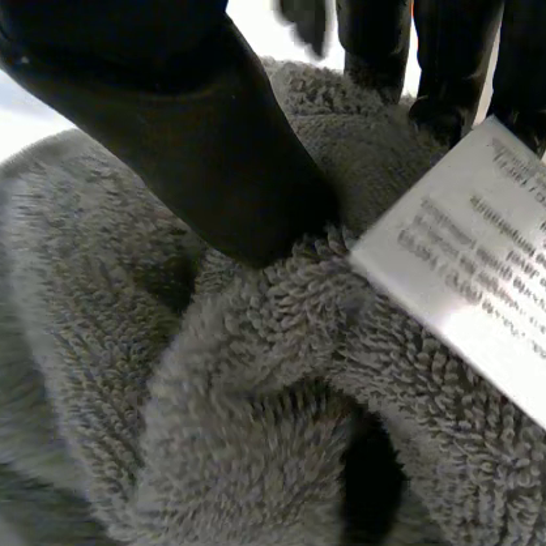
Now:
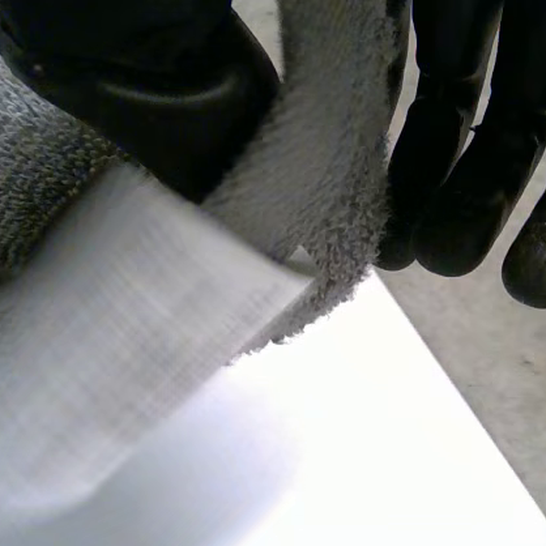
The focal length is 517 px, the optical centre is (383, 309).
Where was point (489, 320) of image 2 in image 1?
out of view
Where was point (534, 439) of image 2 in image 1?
out of view
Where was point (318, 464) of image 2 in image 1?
out of view
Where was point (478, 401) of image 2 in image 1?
out of view
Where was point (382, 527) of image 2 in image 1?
out of view
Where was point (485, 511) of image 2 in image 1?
out of view
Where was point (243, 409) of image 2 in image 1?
out of view
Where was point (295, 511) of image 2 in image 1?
out of view
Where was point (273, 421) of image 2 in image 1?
out of view
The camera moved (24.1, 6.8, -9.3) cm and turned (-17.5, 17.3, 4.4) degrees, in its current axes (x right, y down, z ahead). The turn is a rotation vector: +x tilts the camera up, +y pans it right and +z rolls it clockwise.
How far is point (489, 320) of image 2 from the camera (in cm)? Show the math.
Same point in image 1: out of view, so can't triangulate
Depth by eye ≈ 70.5 cm
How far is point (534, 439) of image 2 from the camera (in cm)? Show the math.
Same point in image 1: out of view, so can't triangulate
Depth by eye ≈ 71.3 cm
